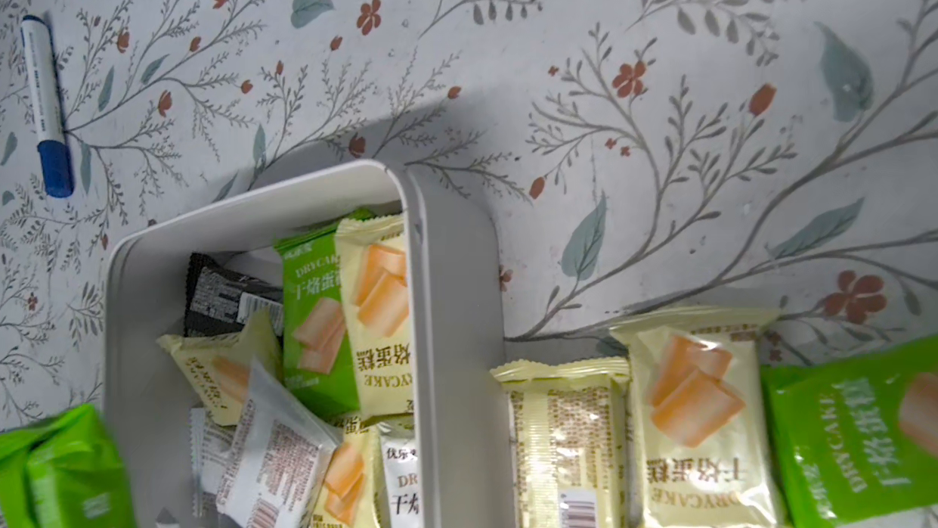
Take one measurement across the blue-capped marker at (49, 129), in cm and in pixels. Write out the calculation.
Real span ≈ 15.0 cm
Edges: (31, 15), (61, 198)
Span in the image = √((61 − 31)² + (198 − 15)²) = 185 px
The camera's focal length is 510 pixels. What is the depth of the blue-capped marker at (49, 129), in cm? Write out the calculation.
Distance = focal length × real span / span in the image = 510 × 15.0 / 185 = 41.4 cm
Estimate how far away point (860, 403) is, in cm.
14.6
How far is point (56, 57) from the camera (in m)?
0.409
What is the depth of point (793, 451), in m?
0.154
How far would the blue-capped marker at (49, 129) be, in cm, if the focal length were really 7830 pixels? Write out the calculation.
Distance = focal length × real span / span in the image = 7830 × 15.0 / 185 = 634.9 cm
